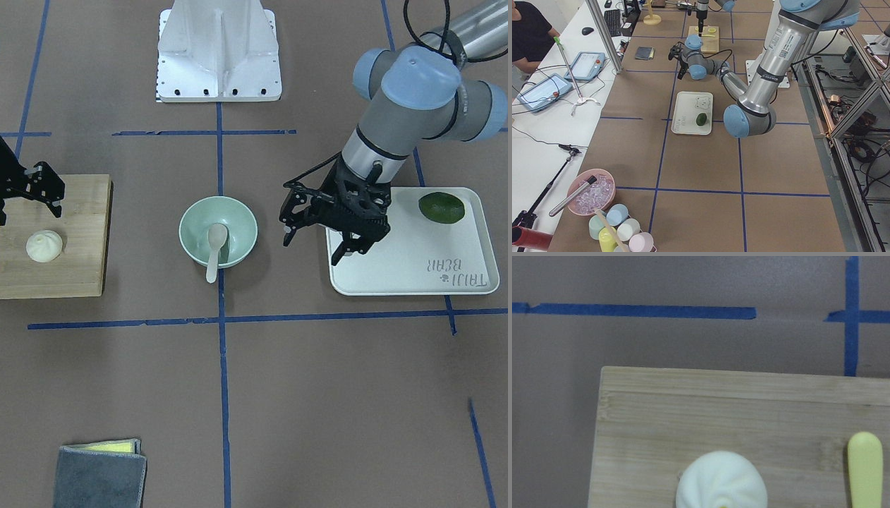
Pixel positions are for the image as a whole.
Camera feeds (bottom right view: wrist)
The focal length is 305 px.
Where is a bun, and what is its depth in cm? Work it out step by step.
Position in the image: (721, 496)
Edges: (676, 493), (767, 493)
Apparent size = 767 - 676 = 91 px
True size: about 5.8 cm
Depth = focal length * true size / apparent size = 305 * 5.8 / 91 = 19.4 cm
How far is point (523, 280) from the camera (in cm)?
27.0
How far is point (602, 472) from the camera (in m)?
0.226
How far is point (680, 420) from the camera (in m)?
0.224
